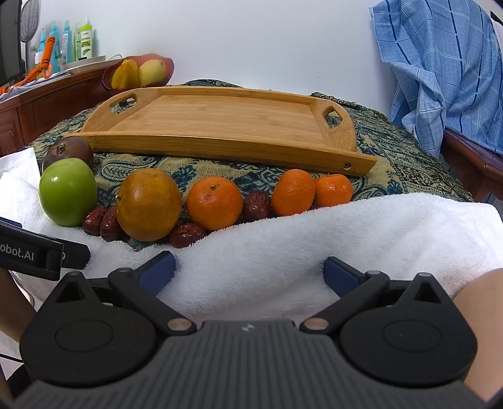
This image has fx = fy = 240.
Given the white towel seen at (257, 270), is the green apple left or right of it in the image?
Left.
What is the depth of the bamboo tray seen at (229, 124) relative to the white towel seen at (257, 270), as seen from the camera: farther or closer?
Farther.
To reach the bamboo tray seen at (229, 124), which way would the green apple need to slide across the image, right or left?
Right.
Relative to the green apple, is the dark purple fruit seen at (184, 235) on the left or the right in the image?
Right.
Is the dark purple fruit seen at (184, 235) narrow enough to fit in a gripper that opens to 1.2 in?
Yes.
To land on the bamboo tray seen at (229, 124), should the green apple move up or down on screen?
Up.
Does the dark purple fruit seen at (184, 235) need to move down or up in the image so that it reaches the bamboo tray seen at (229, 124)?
Up.
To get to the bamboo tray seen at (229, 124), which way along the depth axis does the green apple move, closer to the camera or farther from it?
Farther.
